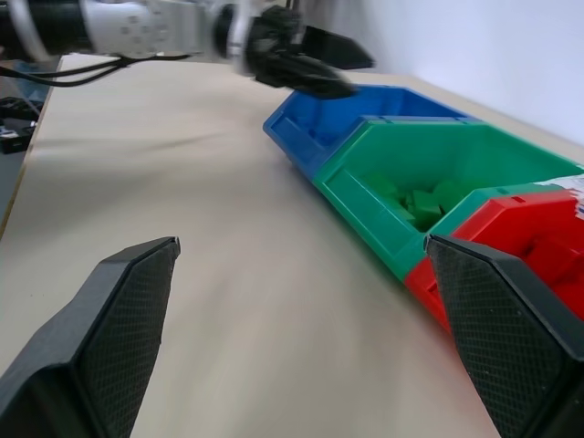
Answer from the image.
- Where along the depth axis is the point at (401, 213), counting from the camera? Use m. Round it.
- 0.26 m
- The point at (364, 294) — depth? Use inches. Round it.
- 9 in
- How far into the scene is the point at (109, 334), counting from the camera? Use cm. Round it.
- 6 cm
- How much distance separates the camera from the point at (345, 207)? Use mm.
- 264 mm
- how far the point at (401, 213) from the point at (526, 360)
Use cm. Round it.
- 20 cm
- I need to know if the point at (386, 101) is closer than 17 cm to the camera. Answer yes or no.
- No
